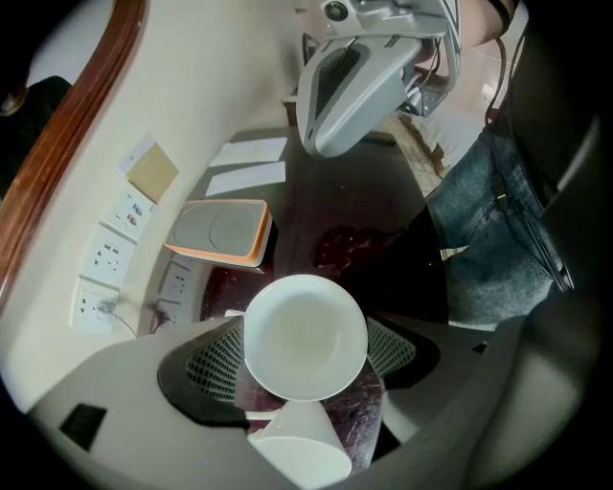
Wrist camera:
Seen from the camera, point x=261, y=165 lies at a depth of 32 centimetres.
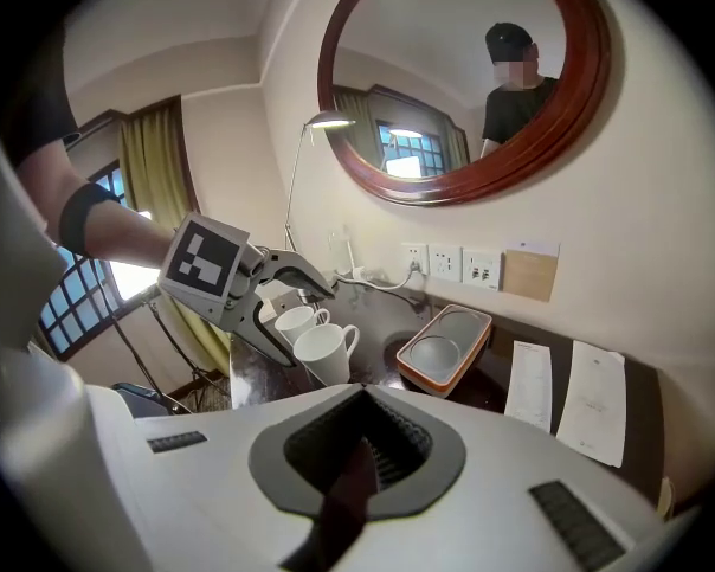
Seen from the camera, point x=440, y=334 lies at a depth of 29 centimetres.
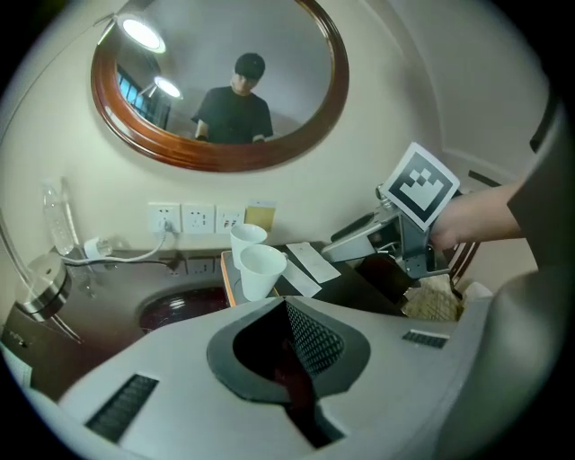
Seen from the camera, point x=181, y=222 lies at a depth of 33 centimetres.
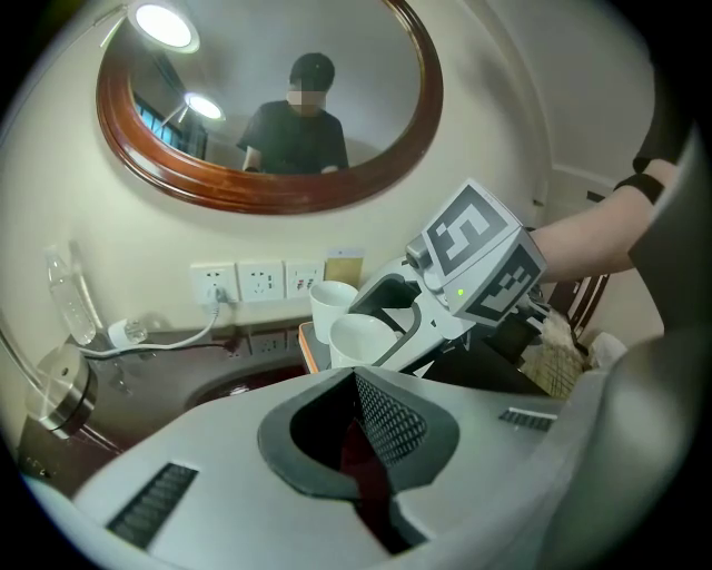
Seen from the camera, point x=492, y=241 lies at a depth of 8 centimetres.
